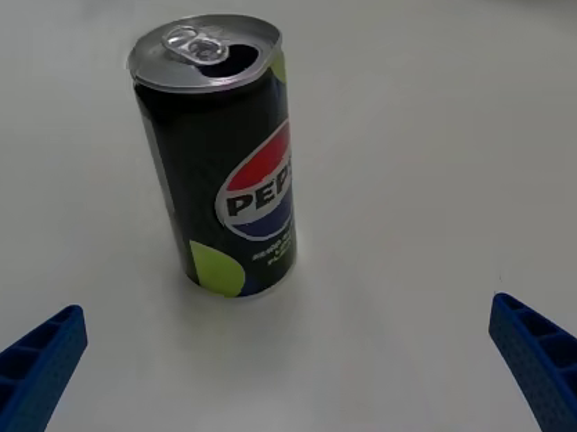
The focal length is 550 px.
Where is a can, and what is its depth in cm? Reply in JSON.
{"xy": [215, 110], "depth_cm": 16.5}
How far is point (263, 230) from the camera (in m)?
0.203
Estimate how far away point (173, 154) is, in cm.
17.7
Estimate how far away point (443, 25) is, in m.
0.414
